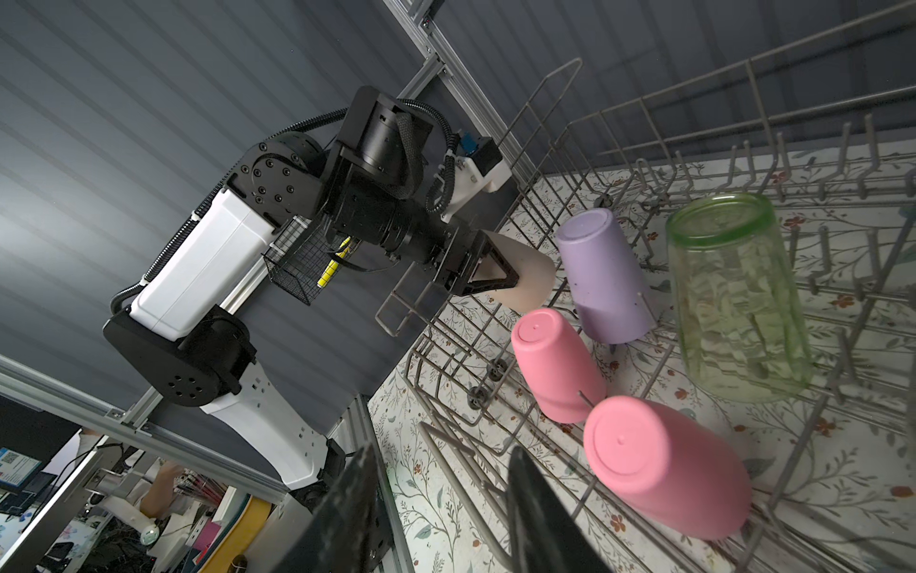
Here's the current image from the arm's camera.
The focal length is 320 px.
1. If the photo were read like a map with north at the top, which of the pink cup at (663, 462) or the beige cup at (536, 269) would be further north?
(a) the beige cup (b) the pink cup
(a) the beige cup
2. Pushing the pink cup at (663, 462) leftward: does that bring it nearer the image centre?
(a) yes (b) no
(a) yes
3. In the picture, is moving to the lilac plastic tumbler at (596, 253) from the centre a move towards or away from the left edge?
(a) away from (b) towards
(a) away from
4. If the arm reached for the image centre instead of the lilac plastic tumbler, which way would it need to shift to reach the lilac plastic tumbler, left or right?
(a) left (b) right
(b) right
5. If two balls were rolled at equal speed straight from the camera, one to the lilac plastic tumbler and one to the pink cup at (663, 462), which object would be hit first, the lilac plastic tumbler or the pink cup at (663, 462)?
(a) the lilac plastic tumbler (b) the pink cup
(b) the pink cup
